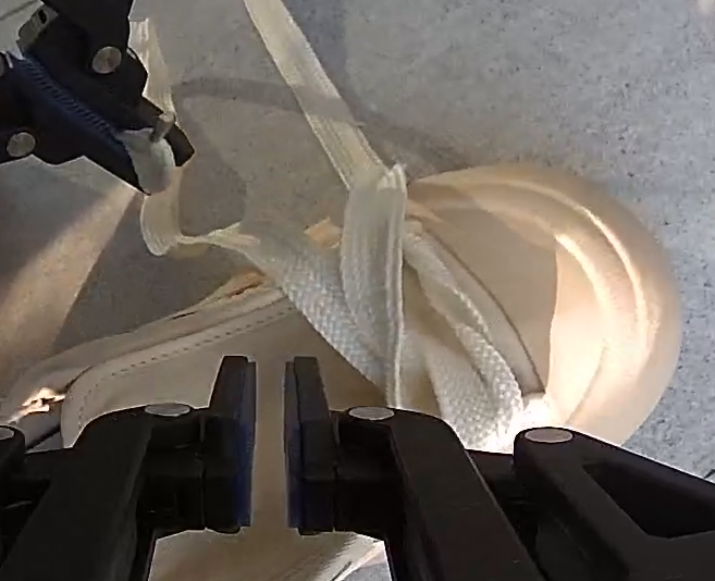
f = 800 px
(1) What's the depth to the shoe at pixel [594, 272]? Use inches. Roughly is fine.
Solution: 8 in
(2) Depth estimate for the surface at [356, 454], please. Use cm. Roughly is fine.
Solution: 11 cm
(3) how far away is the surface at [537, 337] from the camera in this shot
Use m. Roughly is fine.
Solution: 0.20 m
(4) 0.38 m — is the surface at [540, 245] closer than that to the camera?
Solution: yes
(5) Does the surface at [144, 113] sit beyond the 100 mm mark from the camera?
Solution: yes
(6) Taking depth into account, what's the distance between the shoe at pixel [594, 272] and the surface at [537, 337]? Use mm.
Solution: 23 mm
